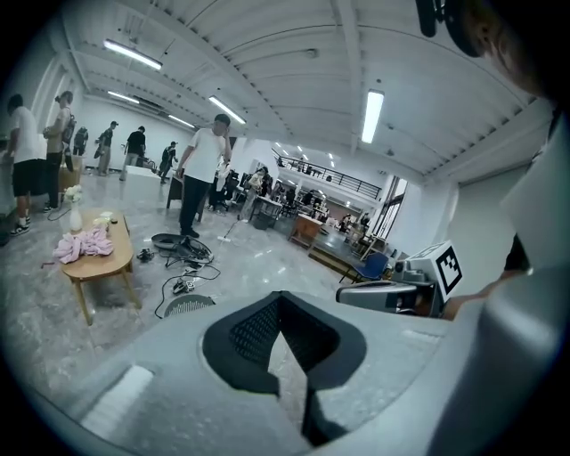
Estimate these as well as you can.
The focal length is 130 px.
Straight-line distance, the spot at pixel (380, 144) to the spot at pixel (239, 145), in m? I'd say 4.38 meters.
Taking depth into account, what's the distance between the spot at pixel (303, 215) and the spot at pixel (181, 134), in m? ~5.61 meters
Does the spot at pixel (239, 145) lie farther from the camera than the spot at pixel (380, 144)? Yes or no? Yes.
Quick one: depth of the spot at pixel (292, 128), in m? Roughly 3.14 meters.
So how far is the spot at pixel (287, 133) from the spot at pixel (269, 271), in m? Close to 3.66 meters.
